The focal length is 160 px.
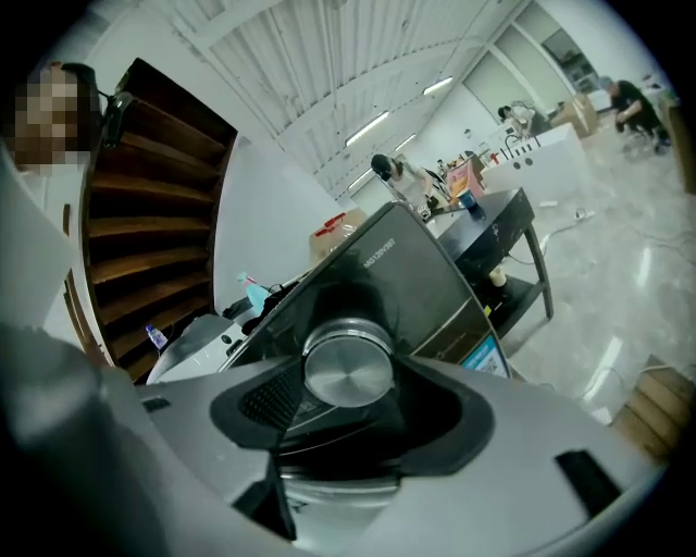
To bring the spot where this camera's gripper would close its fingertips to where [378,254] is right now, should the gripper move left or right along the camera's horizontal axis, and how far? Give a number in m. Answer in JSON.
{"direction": "right", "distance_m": 0.028}

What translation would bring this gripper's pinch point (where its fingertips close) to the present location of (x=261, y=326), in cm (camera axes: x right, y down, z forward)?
(-5.9, -1.3, 0.8)

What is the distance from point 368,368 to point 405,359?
24 millimetres

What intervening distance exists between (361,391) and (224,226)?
6.334ft

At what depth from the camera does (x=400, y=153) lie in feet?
17.01

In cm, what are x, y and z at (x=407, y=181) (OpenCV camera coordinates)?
(52.6, -82.4, 128.9)

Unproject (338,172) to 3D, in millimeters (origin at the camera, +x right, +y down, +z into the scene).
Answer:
(-260, -3080, 4487)

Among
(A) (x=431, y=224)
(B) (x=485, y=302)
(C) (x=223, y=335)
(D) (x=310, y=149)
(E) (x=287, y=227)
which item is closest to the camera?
(C) (x=223, y=335)

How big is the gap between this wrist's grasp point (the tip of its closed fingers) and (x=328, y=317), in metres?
0.03

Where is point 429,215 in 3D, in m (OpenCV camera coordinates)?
(0.681, -0.492, 1.252)

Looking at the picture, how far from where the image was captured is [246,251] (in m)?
1.51

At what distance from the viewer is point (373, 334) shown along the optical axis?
100 mm

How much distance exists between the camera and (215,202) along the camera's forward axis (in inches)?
52.11

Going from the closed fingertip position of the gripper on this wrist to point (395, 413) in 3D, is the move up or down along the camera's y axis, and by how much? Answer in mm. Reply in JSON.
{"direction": "down", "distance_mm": 81}

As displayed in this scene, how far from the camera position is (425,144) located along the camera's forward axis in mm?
4820

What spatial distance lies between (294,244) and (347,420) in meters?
1.59

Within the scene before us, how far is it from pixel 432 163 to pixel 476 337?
23.749 feet

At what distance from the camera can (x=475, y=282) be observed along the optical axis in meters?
0.49

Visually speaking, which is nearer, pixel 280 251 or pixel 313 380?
pixel 313 380

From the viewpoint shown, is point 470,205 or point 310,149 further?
point 310,149

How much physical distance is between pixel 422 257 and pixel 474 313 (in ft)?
0.22

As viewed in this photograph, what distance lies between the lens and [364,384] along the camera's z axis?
3.72 inches

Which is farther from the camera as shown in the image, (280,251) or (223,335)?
(280,251)

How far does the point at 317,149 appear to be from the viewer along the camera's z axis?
9.045 ft

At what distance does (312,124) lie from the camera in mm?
1928

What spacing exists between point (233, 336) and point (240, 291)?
3.626 ft

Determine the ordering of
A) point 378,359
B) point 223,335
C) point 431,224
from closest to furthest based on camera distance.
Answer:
point 378,359
point 223,335
point 431,224
